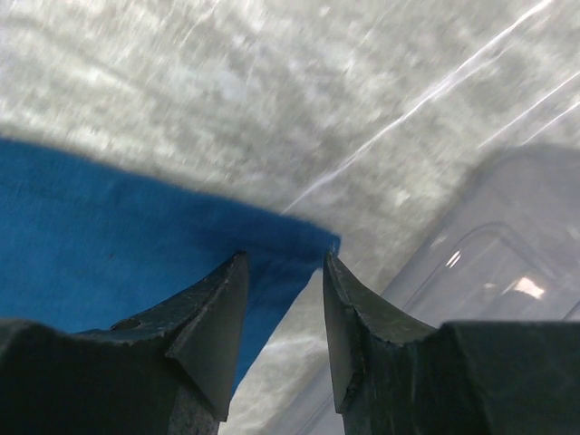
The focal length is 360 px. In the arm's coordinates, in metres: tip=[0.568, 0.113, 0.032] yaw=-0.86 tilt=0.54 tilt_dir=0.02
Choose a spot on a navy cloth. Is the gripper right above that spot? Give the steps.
Navy cloth: at (101, 242)
Going straight down, the gripper lands at: (276, 247)
Offset right in the picture ≈ -0.066 m
Offset up in the picture ≈ 0.017 m
Picture right, in the arm's axes = (cos(yaw), sin(yaw)) = (cos(-0.86), sin(-0.86)) = (0.652, -0.758)
Picture up, in the arm's axes = (-sin(yaw), cos(yaw)) = (0.758, 0.652)
Move = offset right · picture right + offset up · picture up = -0.066 · (0.652, -0.758) + 0.017 · (0.758, 0.652) = (-0.030, 0.061) m
New position = tip + move = (0.568, 0.113) + (-0.030, 0.061) = (0.538, 0.174) m
Length of the move = √((-0.030)² + 0.061²) = 0.068 m
Lined up (within 0.02 m)? 0.068 ≥ 0.02, so no
